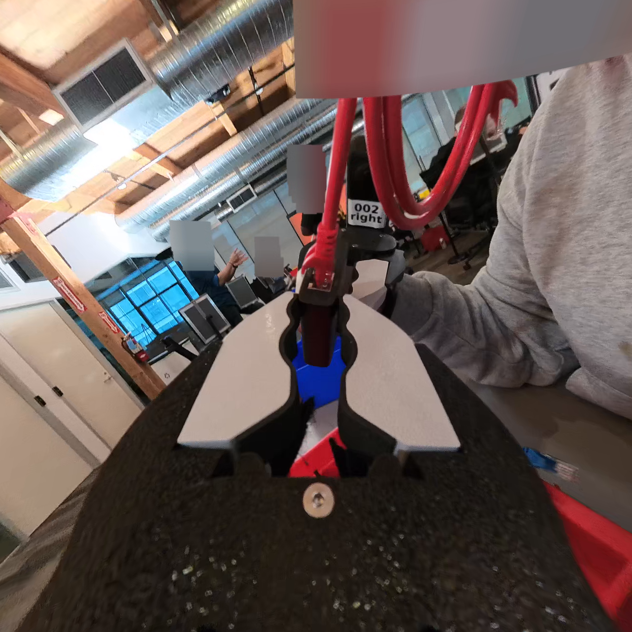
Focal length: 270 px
### Checking: how far is the blue bin at <318, 382> from my camera right now?
[1] 78.8 cm
[2] 53.6 cm
2

### what is distance of the surface at <199, 118> to the camera
[1] 2620.0 cm
[2] 1391.6 cm
[3] 392.6 cm
[4] 739.2 cm
3

### What distance separates the red plug at <321, 256> from the blue bin at <318, 382>?
[1] 45.0 cm
[2] 25.3 cm
1

### Let me know how far beyond the red plug at <321, 256> the surface at <537, 390> sits along the viewing direction.
[1] 21.1 cm
[2] 12.0 cm
[3] 6.8 cm
1

### what depth is the surface at <503, 487> at
[1] 1.2 cm
[2] 2.6 cm
[3] 5.5 cm
3

### Find the distance between the surface at <508, 365> and the camera.
[1] 65.7 cm
[2] 132.6 cm
[3] 32.5 cm
3

### Say the depth of the surface at <212, 374>.
[1] 8.1 cm
[2] 4.9 cm
1

### How far away does the surface at <440, 439> sit from the point where this was shot?
[1] 9.6 cm
[2] 6.4 cm
[3] 14.3 cm
2

